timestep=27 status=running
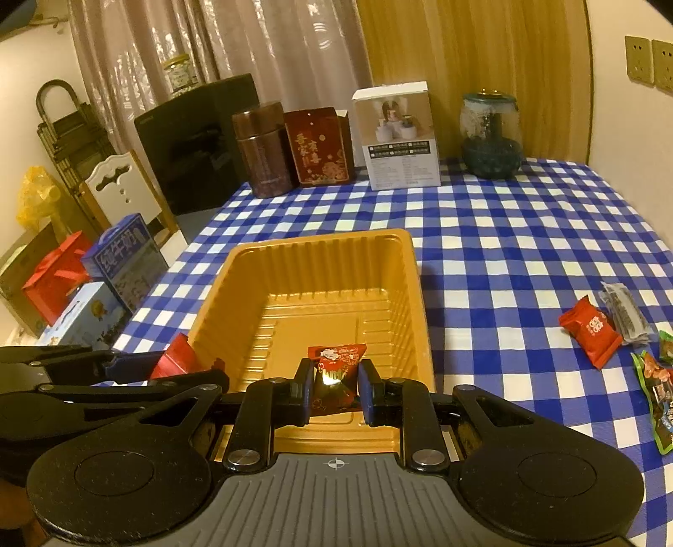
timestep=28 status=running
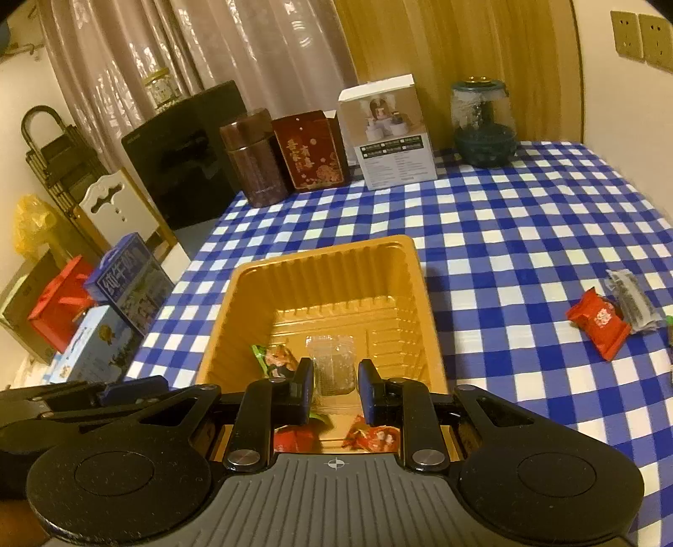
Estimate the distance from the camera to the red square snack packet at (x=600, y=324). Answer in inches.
8.6 in
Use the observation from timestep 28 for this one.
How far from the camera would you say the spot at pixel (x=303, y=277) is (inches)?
14.5 in
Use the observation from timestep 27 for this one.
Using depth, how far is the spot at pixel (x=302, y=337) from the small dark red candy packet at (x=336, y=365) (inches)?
7.8 in
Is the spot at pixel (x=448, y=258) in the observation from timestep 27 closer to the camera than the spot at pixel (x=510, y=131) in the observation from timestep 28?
yes
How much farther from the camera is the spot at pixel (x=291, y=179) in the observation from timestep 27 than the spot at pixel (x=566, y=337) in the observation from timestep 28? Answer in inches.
15.1 in
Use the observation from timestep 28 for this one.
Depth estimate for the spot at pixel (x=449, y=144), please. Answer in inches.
23.4 in
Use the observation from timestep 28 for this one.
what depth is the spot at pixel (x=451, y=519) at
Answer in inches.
1.6 in
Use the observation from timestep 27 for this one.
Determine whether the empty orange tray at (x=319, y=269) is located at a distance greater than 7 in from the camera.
yes
